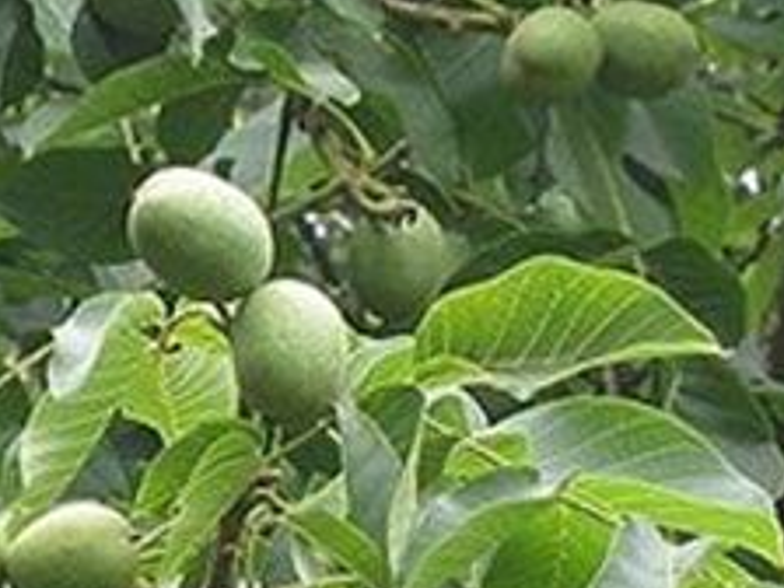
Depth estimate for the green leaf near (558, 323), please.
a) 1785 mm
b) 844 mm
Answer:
a
